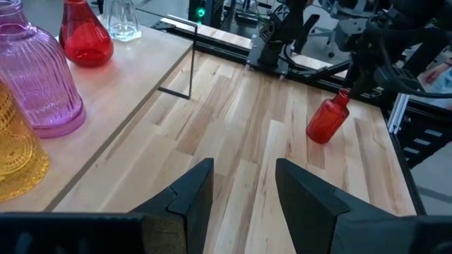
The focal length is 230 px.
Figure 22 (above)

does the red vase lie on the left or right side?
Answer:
right
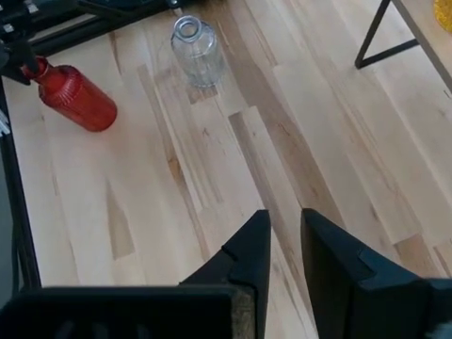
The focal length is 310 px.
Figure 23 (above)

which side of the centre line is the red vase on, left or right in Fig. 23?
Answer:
left
